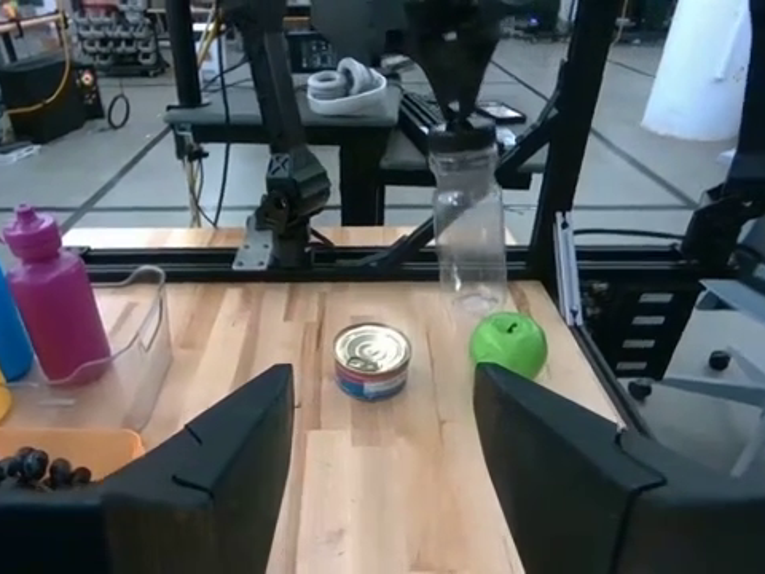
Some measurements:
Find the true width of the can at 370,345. Somewhere near 7.6 centimetres.
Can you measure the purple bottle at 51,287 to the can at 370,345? Somewhere around 32.8 centimetres.
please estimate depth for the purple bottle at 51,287 50.7 centimetres, roughly.
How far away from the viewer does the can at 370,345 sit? Looks like 56.0 centimetres.
